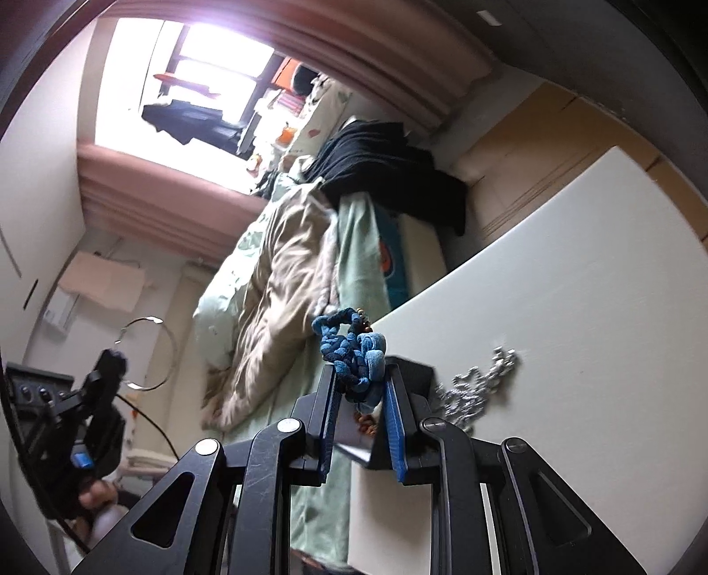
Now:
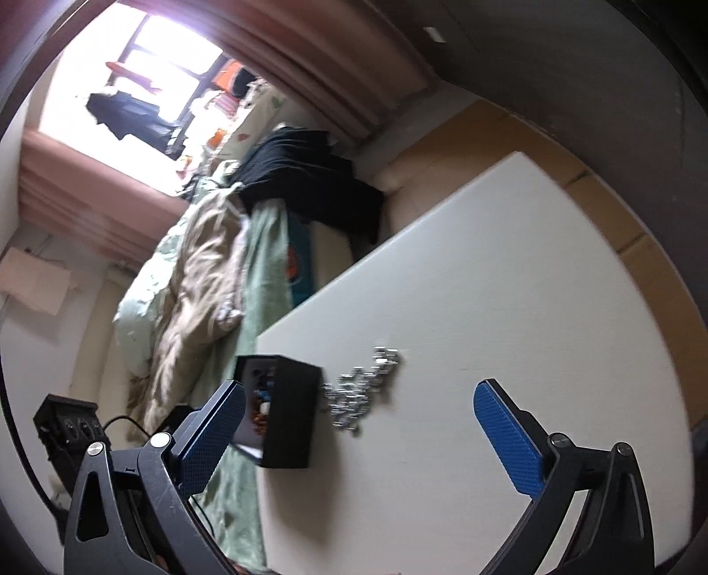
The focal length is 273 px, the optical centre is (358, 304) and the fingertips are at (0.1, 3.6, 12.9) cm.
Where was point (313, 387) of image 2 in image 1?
[424, 387]
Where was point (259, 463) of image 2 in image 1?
[365, 463]
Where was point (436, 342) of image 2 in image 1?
[555, 344]
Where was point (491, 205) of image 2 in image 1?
[596, 203]
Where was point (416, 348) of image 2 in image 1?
[534, 349]
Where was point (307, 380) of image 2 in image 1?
[420, 380]
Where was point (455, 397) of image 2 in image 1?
[573, 402]
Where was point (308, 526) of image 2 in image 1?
[403, 526]
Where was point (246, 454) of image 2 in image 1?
[346, 452]
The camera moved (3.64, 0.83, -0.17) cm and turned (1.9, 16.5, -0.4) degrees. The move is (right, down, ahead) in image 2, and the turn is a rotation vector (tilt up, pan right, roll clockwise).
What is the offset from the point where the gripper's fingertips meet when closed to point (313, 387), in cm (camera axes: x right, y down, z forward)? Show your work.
Same point in image 1: (424, 387)
Lens distortion: too large to triangulate
Estimated depth ≈ 27.2 cm
Right of the camera ≈ -4.7 cm
Down from the camera ≈ 8.6 cm
Offset = (right, down, depth) - fingertips = (-4.7, 8.6, 27.2) - (0.1, 3.6, 12.9) = (-4.8, 5.0, 14.3) cm
Would closing now pinch that exact spot? no
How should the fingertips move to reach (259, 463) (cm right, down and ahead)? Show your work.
Same point in image 1: (365, 463)
Lens distortion: too large to triangulate
Estimated depth ≈ 20.9 cm
Right of the camera ≈ -9.1 cm
Down from the camera ≈ 14.7 cm
Offset = (right, down, depth) - fingertips = (-9.1, 14.7, 20.9) - (0.1, 3.6, 12.9) = (-9.2, 11.1, 8.0) cm
Would closing now pinch that exact spot? no
